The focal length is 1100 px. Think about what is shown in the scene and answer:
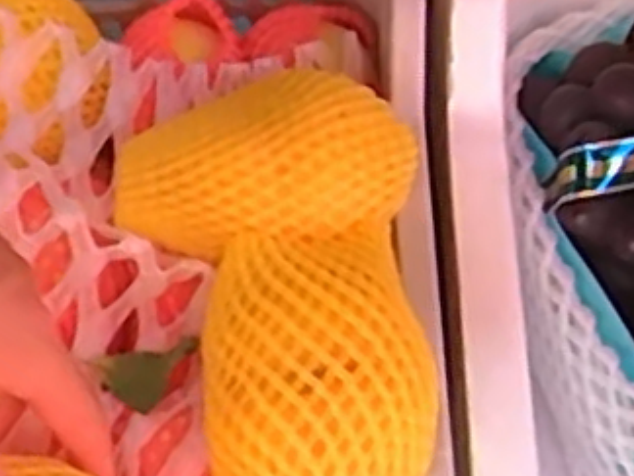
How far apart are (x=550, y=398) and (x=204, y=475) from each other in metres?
0.15

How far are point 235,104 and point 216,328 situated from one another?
102 millimetres

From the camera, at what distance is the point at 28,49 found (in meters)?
0.49

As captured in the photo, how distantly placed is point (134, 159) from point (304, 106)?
0.229ft

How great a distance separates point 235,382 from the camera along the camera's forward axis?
384 mm

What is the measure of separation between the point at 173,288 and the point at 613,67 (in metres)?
0.21

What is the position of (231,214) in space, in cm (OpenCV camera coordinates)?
(-3.2, -0.9, 41.9)

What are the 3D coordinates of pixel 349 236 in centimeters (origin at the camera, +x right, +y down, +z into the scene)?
(1.2, -0.1, 42.5)

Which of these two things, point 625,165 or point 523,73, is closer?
point 625,165

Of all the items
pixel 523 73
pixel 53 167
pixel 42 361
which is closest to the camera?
pixel 42 361

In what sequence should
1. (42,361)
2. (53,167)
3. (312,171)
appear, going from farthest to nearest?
(53,167) > (312,171) > (42,361)

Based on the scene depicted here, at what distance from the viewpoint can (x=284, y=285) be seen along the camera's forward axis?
394 millimetres

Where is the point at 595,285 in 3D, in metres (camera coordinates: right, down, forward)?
(0.113, 0.019, 0.444)

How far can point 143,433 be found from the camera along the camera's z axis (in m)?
0.43

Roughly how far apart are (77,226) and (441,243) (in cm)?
14.3

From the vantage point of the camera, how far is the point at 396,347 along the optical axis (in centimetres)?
37.5

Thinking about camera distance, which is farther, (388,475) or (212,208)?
(212,208)

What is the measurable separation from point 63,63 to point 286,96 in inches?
4.57

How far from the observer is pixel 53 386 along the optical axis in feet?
1.18

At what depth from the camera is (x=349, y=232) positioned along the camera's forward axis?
42.5cm

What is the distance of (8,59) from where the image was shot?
0.49m

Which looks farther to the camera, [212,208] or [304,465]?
[212,208]

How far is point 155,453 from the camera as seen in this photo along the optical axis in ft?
1.40
